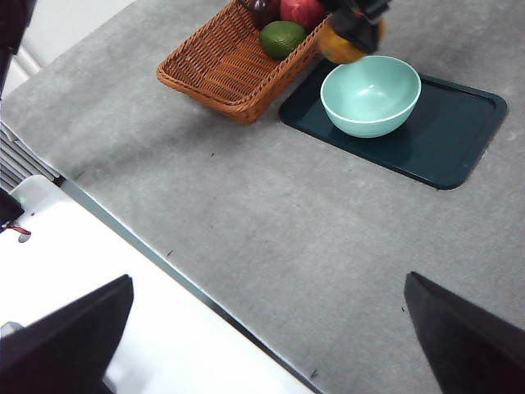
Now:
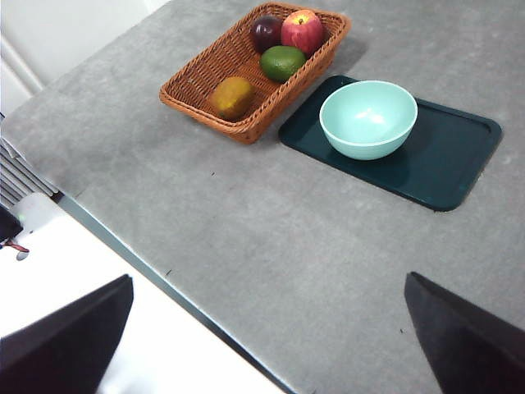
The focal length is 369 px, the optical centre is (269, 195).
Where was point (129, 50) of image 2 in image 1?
[125, 29]
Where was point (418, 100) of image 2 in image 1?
[422, 76]
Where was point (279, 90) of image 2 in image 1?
[279, 67]
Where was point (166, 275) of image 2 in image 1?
[167, 256]
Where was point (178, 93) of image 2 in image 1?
[176, 72]
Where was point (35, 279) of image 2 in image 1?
[37, 261]
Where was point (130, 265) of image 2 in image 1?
[131, 245]
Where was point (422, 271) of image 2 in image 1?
[424, 251]
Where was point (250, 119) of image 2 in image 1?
[249, 97]
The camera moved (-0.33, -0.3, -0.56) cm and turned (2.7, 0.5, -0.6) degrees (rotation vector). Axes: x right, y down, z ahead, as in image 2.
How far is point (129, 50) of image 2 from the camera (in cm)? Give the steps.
Same point in image 1: (125, 29)
Lens distortion: small
Corrected for the turn = (125, 29) rotated by (-2.7, -0.5, 0.6) degrees = (126, 47)
Parallax in x = 126 - 129 = -3 px, too small to triangulate
Estimated depth ~ 79.2 cm
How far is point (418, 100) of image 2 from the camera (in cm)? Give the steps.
Same point in image 1: (422, 76)
Lens distortion: small
Corrected for the turn = (422, 76) rotated by (-2.7, -0.5, 0.6) degrees = (417, 97)
Parallax in y = 97 - 100 = -3 px, too small to triangulate
Estimated depth ~ 53.9 cm
